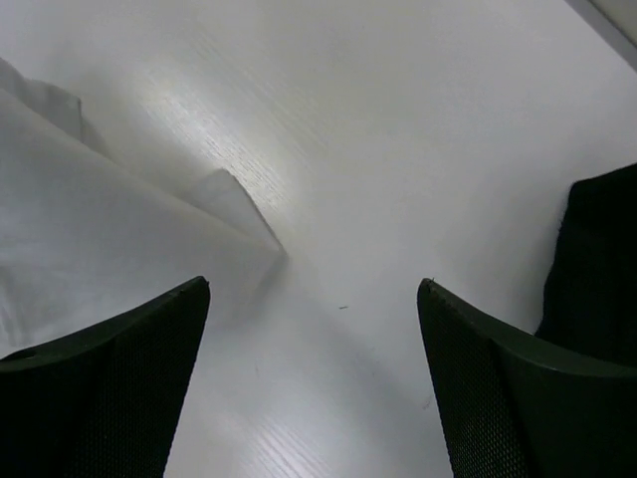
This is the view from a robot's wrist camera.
How far past the fingertips, in the pointing direction, is the black garment at x=589, y=319?
=> approximately 1.4 inches
Left or right of the gripper: the black garment at x=589, y=319?
=> right
